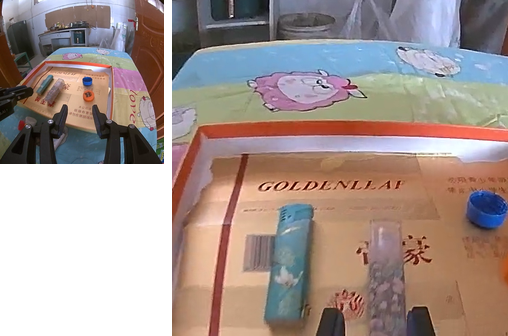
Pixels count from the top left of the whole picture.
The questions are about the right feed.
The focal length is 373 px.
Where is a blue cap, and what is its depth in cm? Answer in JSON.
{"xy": [487, 208], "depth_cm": 26.6}
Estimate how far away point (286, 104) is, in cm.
37.4
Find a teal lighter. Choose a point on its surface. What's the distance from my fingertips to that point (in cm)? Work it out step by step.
Where the fingertips would meet: at (378, 319), depth ≈ 13.1 cm
Teal lighter: at (290, 262), depth ≈ 21.4 cm
Forward = object depth - fingertip depth = 21.4 - 13.1 = 8.3 cm
Right of the fingertips ≈ -5.2 cm
Down from the fingertips ≈ -1.1 cm
Distance = sqrt(forward^2 + right^2 + down^2) = sqrt(8.3^2 + (-5.2)^2 + (-1.1)^2) = 9.9 cm
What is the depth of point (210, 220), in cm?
24.2
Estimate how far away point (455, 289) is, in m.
0.229
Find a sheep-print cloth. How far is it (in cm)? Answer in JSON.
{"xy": [321, 90], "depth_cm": 40.3}
